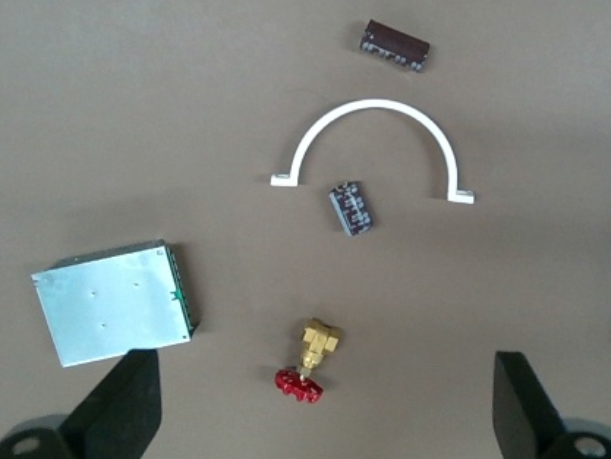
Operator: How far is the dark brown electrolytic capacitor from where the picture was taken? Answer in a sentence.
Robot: The distance between the lens and the dark brown electrolytic capacitor is 52.7 cm.
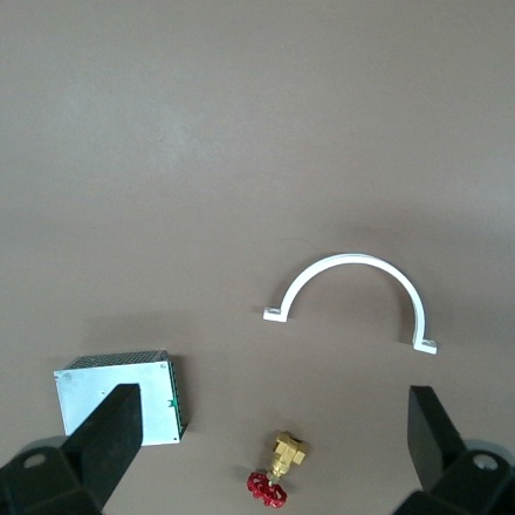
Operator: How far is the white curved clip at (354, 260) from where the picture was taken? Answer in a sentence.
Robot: The distance between the lens and the white curved clip at (354, 260) is 49.8 cm.
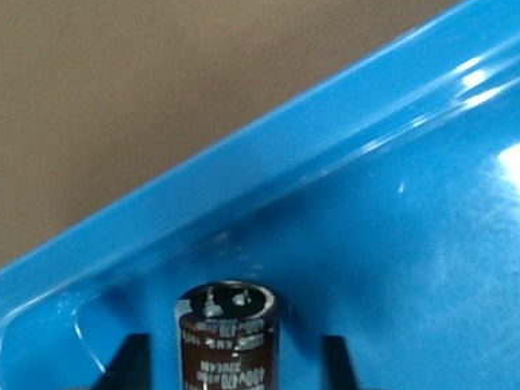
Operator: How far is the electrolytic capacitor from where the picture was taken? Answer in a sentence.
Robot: The distance between the lens and the electrolytic capacitor is 13.5 cm.
